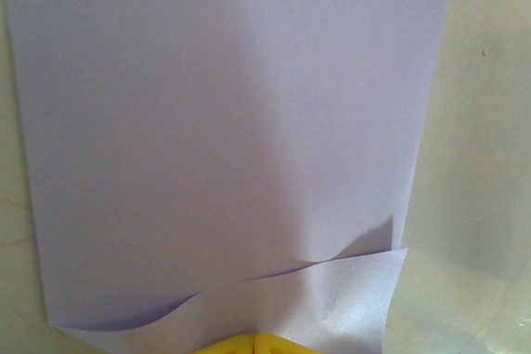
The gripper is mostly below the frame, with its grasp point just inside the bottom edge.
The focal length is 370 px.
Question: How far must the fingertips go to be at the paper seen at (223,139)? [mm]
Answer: 54

